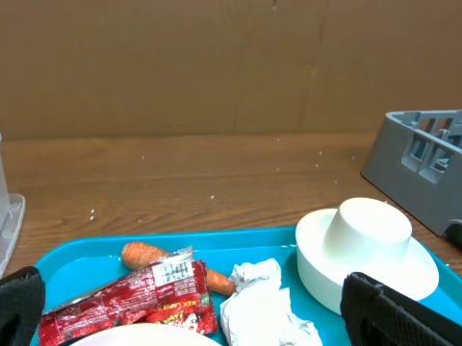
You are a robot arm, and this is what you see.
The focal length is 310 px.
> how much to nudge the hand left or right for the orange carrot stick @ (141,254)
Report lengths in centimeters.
5.1 centimeters left
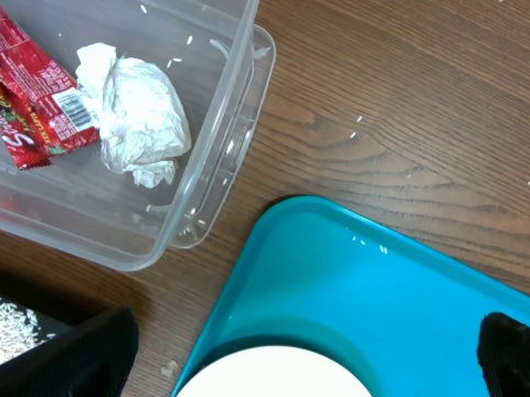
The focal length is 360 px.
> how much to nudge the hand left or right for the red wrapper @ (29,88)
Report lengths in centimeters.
18.8 centimeters left
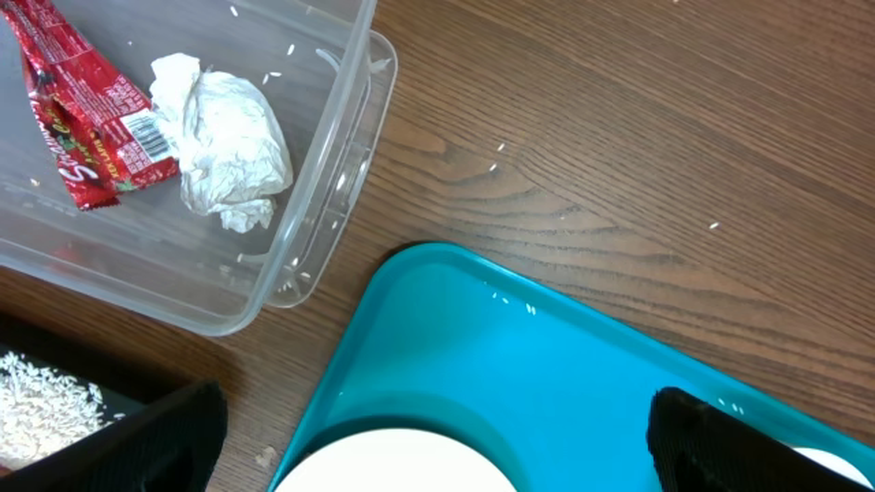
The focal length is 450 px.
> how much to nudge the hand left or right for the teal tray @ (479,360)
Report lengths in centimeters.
2.8 centimeters right
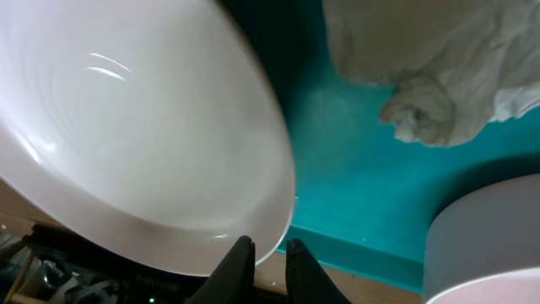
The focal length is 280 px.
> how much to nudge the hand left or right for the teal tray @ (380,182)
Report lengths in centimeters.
5.8 centimeters right
